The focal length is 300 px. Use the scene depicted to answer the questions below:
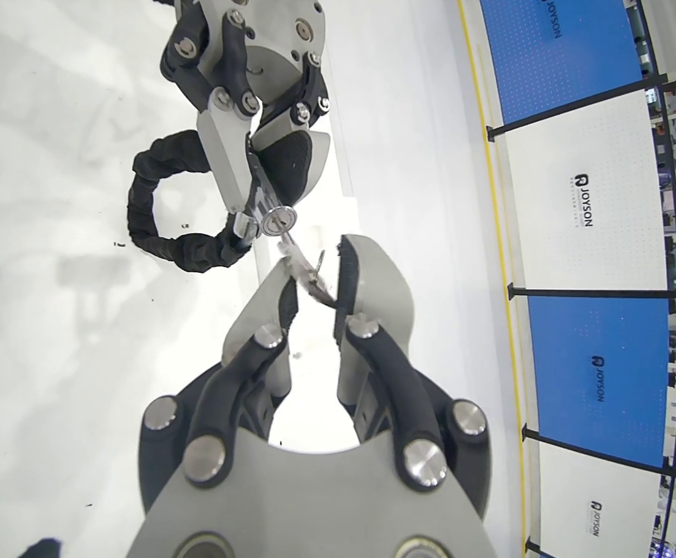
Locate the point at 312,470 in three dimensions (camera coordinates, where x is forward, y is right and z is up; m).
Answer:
(0.061, -0.005, -0.039)

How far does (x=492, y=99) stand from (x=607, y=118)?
91.1 cm

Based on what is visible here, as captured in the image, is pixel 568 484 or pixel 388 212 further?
pixel 568 484

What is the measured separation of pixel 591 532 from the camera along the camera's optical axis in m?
2.732

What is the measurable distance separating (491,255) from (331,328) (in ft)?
7.971

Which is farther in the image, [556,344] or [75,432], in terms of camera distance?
[556,344]

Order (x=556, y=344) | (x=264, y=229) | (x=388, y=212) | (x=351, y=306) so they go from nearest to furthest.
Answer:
(x=351, y=306)
(x=264, y=229)
(x=388, y=212)
(x=556, y=344)

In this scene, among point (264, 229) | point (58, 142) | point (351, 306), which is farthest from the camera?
point (58, 142)

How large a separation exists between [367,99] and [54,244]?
1.577 meters

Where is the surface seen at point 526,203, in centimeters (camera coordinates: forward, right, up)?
(259.6, 168.0, 66.9)

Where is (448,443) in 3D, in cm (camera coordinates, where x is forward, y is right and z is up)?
(6.8, 2.5, -3.7)

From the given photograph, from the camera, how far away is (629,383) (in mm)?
2318

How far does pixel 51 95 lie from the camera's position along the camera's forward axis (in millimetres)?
285

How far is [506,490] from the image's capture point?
273.6 cm

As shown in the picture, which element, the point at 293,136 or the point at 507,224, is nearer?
the point at 293,136

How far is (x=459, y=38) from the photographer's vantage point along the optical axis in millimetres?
2253

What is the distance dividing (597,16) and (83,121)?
10.907 feet

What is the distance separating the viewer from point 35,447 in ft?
0.955

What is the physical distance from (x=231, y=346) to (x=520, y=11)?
3.563 metres

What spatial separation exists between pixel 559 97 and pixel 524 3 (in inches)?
34.86

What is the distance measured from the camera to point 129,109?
13.31 inches

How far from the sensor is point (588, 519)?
2740 millimetres

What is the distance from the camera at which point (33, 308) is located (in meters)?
0.289
